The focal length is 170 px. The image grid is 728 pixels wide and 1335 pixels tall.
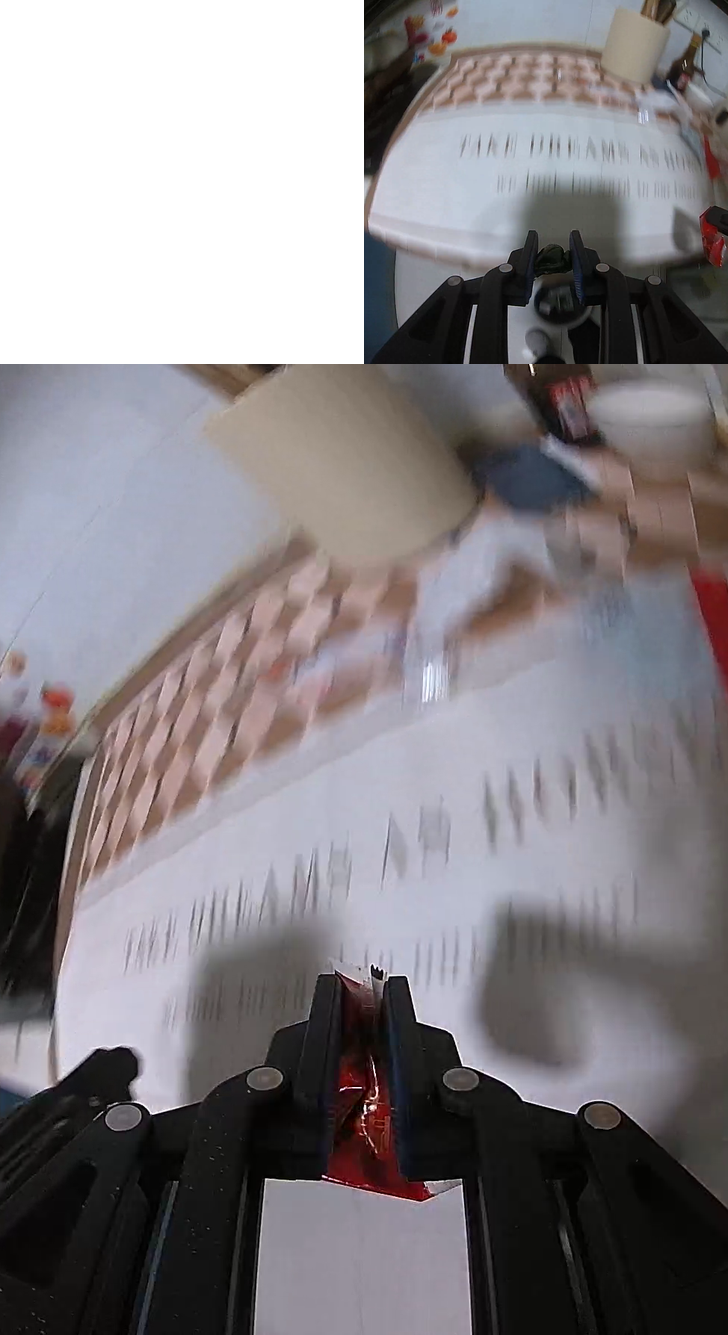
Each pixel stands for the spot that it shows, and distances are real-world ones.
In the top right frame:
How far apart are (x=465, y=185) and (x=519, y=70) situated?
1.244ft

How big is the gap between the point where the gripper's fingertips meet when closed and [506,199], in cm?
12.9

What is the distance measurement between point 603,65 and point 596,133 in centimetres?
25.7

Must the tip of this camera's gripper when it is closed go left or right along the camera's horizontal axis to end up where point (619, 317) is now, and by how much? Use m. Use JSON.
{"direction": "right", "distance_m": 0.021}

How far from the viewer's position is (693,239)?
213 mm

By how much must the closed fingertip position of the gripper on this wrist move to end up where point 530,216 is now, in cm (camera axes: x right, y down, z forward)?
(-2.7, 0.6, 10.2)

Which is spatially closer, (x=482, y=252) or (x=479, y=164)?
(x=482, y=252)

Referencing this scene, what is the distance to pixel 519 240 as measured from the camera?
215 millimetres

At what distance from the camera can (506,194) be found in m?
0.245

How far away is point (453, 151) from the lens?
0.923 ft

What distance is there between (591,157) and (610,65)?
0.986ft

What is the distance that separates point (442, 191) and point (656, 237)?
345mm

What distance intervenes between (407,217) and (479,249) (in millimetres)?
149

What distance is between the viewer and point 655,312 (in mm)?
44

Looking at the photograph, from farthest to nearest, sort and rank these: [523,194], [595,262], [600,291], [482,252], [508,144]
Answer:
[508,144] → [523,194] → [482,252] → [595,262] → [600,291]

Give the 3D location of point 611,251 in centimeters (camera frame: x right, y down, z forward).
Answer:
(8.9, 9.4, 21.0)

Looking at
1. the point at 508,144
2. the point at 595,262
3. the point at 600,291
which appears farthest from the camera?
the point at 508,144

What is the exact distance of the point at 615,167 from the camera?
27.4cm

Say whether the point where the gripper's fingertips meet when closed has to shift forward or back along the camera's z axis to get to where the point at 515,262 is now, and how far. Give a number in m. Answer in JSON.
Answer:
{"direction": "back", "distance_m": 0.041}

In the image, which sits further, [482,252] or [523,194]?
[523,194]

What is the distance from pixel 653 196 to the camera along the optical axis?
0.249m

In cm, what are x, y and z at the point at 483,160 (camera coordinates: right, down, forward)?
(-10.4, -3.7, 27.3)

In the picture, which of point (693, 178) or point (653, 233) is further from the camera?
point (693, 178)

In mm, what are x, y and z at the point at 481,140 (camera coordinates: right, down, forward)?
(-119, -76, 294)

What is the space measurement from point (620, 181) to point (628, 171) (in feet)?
0.091

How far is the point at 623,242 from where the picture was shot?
21.5 cm

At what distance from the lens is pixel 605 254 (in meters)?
0.208
